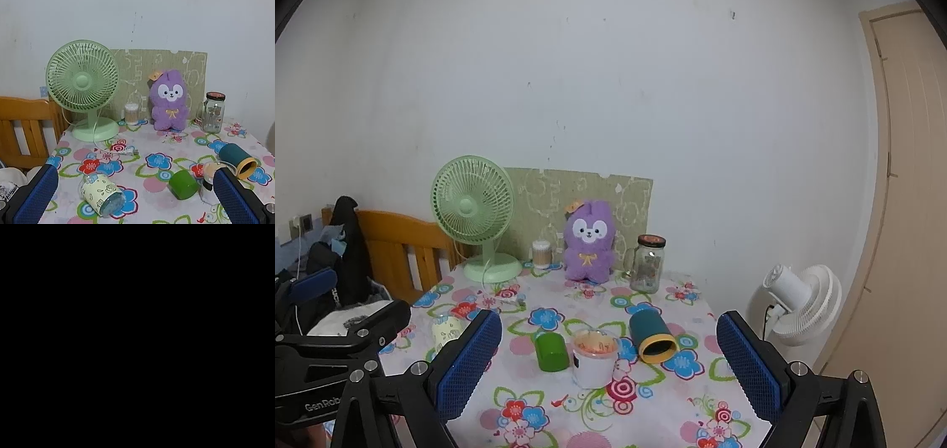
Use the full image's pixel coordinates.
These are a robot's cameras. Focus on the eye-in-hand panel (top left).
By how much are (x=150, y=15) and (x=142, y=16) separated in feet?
0.092

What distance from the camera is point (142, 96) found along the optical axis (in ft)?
2.439

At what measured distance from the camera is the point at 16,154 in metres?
0.777

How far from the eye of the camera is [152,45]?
677 millimetres

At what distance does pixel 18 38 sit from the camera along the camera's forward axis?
0.619 meters

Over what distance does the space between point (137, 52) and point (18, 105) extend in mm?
546

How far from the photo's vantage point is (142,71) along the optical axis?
27.98 inches

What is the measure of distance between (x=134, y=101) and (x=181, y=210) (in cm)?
48.9

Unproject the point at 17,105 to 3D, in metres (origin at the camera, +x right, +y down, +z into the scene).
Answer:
(-0.510, -0.027, 0.680)

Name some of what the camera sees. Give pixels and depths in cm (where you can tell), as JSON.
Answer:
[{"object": "glass jar", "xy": [214, 112]}, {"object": "cotton-swab jar", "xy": [132, 114], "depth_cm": 71.5}, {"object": "green cup", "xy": [182, 185], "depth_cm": 35.6}, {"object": "pale yellow patterned cup", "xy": [101, 196], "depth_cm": 30.8}, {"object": "green desk fan", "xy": [85, 89], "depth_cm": 50.1}, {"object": "purple plush toy", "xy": [169, 103], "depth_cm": 65.5}]

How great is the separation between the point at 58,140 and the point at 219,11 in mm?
856

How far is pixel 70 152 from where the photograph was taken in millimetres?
535

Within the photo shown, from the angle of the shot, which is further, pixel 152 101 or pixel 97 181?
pixel 152 101

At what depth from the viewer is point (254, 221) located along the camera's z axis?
0.059 m

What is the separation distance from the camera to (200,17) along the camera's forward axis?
641 mm

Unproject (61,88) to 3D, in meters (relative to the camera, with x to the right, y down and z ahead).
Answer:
(-0.216, -0.068, 0.500)

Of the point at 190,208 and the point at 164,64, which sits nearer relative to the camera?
the point at 190,208
